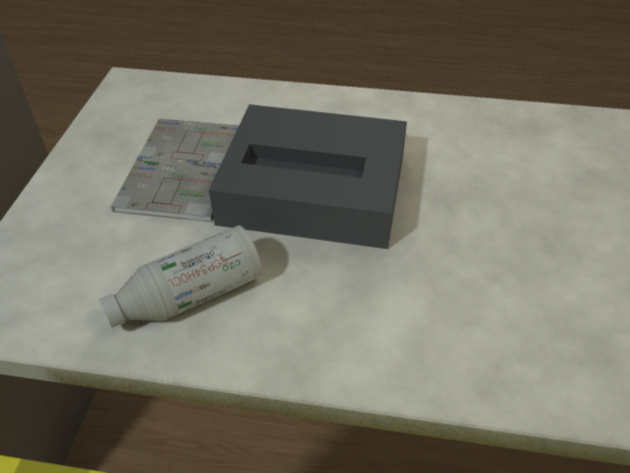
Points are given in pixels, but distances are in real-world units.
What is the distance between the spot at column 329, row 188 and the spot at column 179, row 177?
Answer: 0.194 meters
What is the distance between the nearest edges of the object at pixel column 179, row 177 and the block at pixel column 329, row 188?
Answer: 0.005 meters
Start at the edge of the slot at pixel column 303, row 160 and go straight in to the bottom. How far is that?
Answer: 0.019 meters
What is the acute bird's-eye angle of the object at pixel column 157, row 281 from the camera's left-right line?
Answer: 31°
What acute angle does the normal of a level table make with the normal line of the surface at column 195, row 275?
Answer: 43°
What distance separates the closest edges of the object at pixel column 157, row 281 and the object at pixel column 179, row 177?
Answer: 0.060 meters
